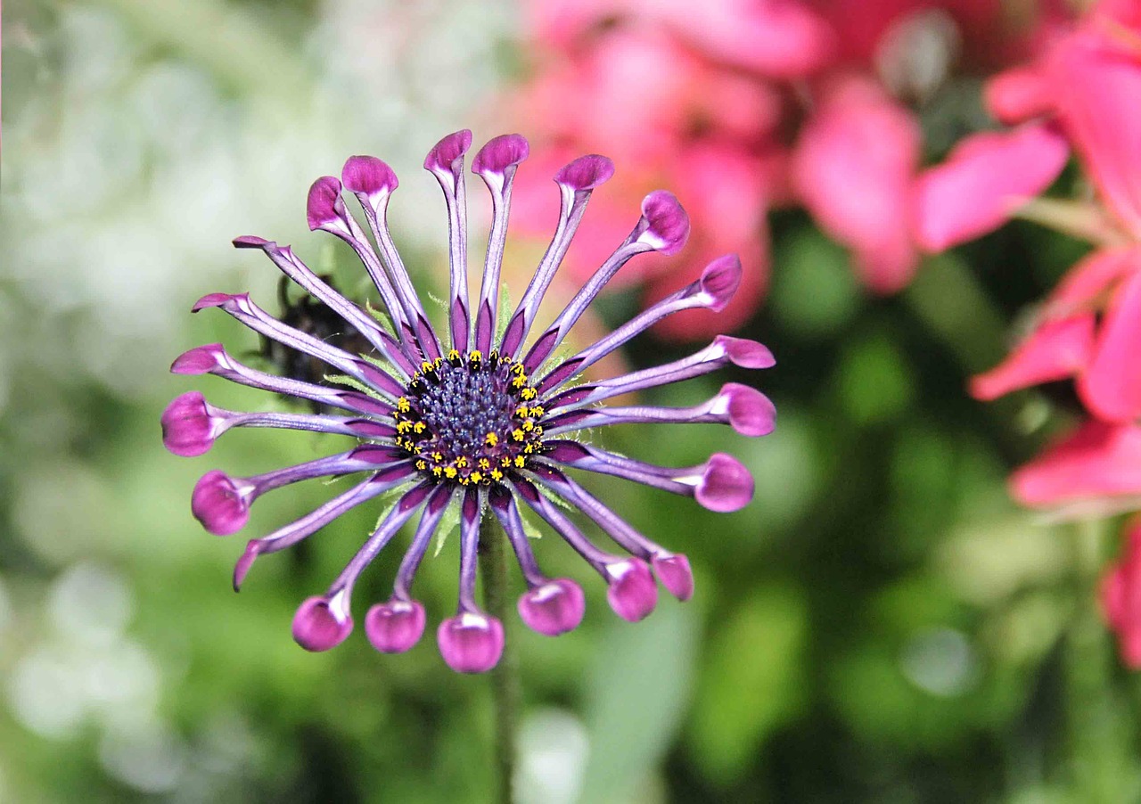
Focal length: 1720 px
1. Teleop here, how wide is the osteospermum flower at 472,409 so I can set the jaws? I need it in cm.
5.2cm.
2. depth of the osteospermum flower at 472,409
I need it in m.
0.150m.
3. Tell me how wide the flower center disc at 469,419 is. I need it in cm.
1.3cm.
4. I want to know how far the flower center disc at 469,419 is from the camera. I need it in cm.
15.0cm.
